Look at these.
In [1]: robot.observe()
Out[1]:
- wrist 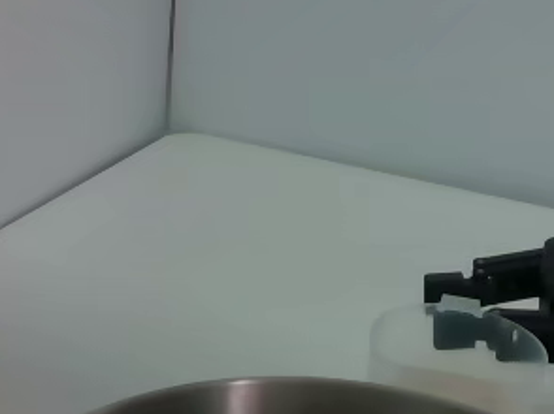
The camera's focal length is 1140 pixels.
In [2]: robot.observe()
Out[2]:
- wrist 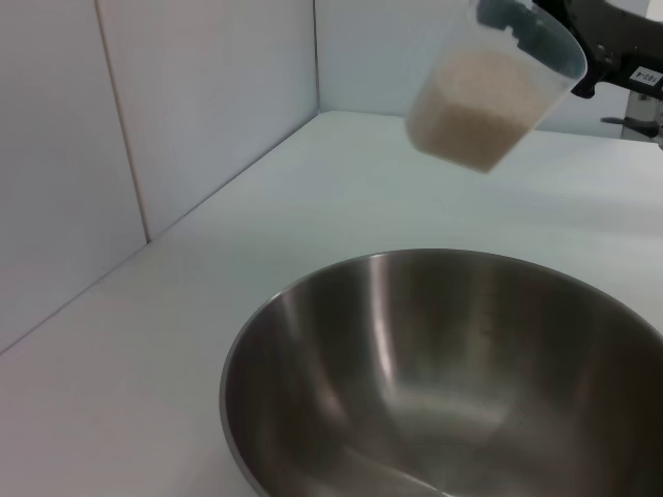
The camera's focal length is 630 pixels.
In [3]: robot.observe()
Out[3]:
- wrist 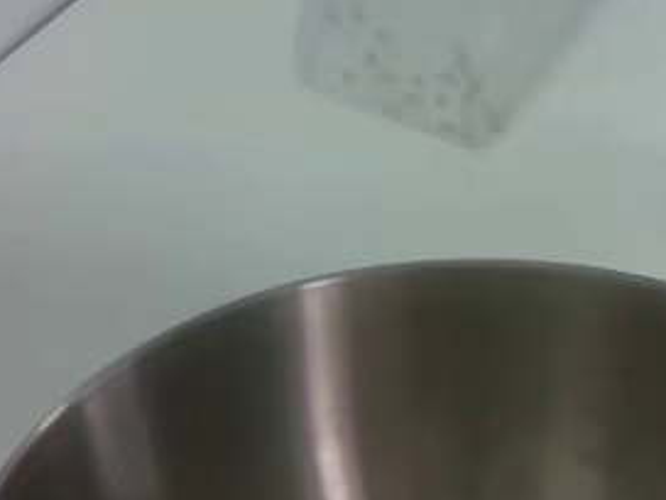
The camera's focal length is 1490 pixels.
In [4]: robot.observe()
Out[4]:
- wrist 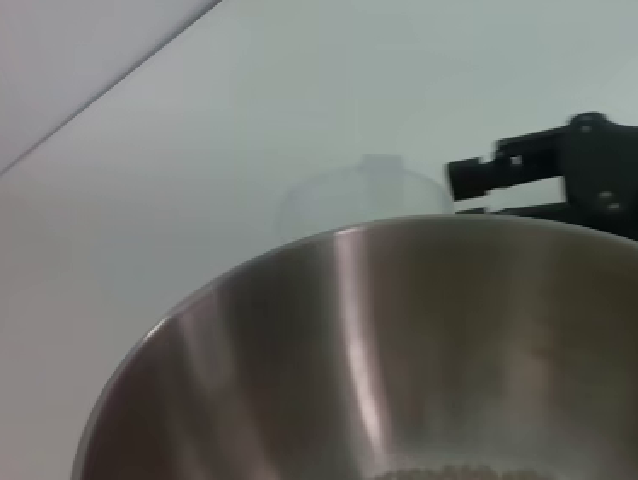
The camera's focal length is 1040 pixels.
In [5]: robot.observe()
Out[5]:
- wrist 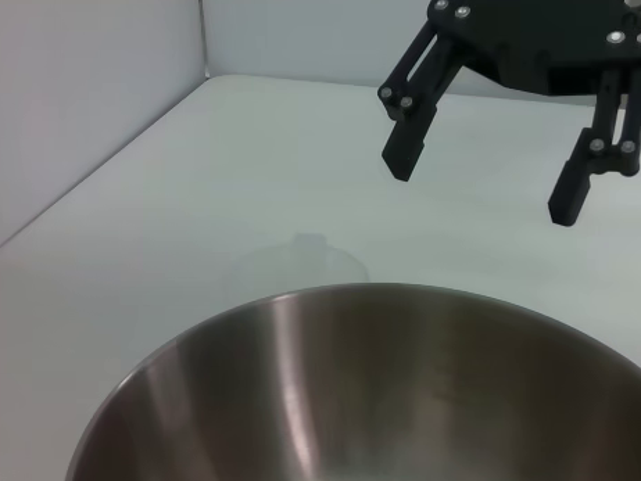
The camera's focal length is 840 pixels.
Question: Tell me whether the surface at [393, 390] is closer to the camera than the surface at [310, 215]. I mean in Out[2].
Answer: yes

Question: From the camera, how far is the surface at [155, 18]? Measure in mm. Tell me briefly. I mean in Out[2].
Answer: Around 554 mm.

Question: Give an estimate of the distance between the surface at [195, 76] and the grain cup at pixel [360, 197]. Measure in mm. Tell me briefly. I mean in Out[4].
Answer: About 193 mm.

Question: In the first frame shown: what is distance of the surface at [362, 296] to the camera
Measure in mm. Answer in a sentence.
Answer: The camera is 678 mm from the surface at [362, 296].

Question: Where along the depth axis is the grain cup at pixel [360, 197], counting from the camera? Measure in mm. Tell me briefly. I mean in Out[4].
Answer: Looks like 564 mm.

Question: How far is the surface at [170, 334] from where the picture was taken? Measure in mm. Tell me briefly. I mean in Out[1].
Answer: Maybe 611 mm.

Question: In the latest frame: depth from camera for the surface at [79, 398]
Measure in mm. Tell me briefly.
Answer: Somewhere near 456 mm.

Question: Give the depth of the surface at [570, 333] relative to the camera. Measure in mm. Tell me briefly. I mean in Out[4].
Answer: Looks like 389 mm.

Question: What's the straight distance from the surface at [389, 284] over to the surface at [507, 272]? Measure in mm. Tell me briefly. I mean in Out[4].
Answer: Estimated: 45 mm.

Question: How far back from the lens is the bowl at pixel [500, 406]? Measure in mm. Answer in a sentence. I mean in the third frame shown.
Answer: The camera is 407 mm from the bowl at pixel [500, 406].

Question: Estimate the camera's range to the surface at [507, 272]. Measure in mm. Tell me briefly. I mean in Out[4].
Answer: Roughly 395 mm from the viewpoint.

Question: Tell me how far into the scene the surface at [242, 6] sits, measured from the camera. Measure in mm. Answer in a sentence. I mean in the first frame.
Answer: The surface at [242, 6] sits about 880 mm away.

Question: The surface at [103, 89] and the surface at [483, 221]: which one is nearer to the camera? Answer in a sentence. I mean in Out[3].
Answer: Pretty sure it's the surface at [483, 221].

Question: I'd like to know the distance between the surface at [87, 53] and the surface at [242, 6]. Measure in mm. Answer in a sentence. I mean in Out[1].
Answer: It's about 151 mm.

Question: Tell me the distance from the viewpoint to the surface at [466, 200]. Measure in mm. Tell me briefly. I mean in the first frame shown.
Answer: About 840 mm from the camera.

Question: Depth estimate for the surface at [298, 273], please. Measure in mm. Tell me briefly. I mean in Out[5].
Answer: Roughly 556 mm.

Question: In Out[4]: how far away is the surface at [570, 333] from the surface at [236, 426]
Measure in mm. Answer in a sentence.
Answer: That's roughly 128 mm.

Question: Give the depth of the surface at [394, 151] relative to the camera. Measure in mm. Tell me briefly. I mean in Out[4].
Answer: About 604 mm from the camera.

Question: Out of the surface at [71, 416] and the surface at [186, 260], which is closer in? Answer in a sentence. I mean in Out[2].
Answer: It's the surface at [71, 416].

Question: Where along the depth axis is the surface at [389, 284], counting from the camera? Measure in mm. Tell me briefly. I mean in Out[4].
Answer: 397 mm or so.

